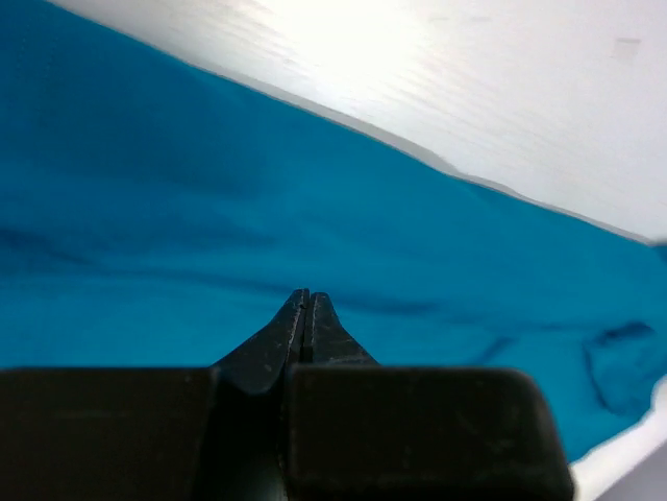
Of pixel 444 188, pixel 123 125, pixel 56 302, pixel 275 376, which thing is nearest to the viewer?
pixel 275 376

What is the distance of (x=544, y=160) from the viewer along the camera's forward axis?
0.235 m

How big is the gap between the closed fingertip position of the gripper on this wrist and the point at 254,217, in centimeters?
6.4

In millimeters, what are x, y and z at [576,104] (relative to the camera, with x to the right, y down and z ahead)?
(137, -81, 221)

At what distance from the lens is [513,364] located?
35.0 centimetres

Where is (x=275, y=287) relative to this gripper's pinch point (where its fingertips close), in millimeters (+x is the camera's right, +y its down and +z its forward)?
(-22, 1, 74)

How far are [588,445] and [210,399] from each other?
1.927ft

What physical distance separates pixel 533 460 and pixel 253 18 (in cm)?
16.5

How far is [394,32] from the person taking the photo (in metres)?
0.170

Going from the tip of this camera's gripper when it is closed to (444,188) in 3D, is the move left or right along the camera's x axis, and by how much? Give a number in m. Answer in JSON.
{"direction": "right", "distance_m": 0.069}

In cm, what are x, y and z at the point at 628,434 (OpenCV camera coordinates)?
(41.9, 24.8, 55.9)

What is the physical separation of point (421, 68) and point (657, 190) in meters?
0.218

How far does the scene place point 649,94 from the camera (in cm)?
23.2

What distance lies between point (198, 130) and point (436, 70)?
0.357ft

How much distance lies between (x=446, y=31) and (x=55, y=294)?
21.2cm

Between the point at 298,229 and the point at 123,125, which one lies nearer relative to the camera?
the point at 123,125

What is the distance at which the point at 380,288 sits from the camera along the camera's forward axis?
247 millimetres

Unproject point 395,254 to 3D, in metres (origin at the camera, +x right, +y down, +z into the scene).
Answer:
(0.040, 0.000, 0.235)

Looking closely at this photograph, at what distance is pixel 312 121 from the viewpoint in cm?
17.8

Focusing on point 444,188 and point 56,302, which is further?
point 444,188

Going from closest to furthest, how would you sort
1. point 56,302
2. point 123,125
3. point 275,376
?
point 275,376
point 123,125
point 56,302

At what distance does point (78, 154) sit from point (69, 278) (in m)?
0.061

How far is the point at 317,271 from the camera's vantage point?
0.742 feet

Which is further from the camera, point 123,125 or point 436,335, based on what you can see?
point 436,335

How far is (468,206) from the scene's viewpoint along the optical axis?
0.756 feet

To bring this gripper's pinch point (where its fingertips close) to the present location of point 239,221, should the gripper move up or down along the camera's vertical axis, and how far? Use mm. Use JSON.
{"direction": "up", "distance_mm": 32}

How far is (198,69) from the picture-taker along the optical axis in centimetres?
15.4
